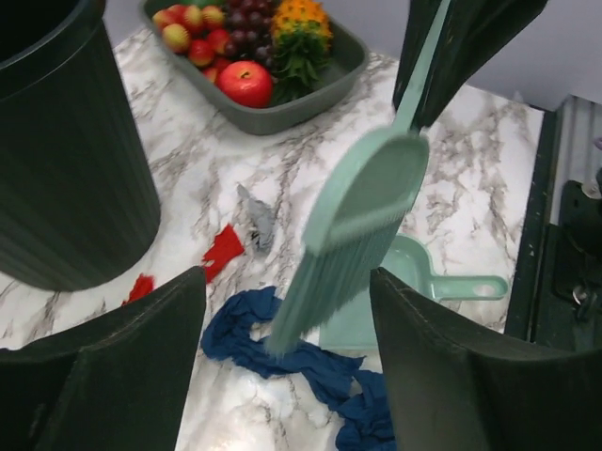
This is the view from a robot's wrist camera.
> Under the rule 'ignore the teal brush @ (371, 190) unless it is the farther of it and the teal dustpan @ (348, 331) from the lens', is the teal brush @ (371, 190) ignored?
yes
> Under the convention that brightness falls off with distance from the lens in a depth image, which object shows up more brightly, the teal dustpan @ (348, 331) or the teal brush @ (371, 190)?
the teal brush
